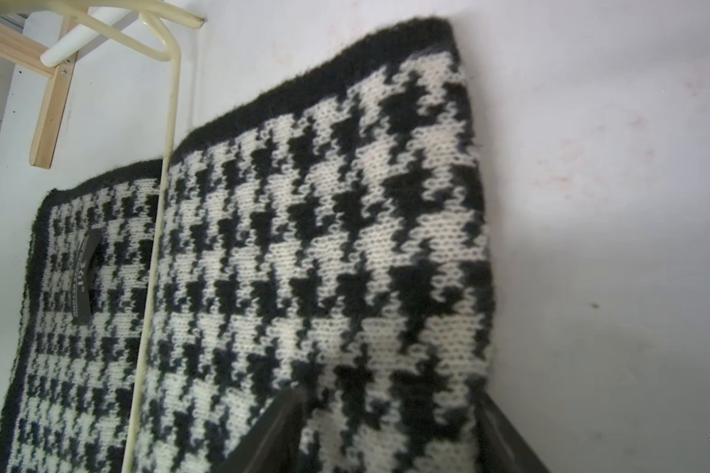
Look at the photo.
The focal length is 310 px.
What translation of the gripper, in its own frame, lands the fingertips on the black-and-white houndstooth knitted scarf seen at column 314, row 243?
Answer:
Left by 2.3 cm, up by 3.6 cm and forward by 3.3 cm
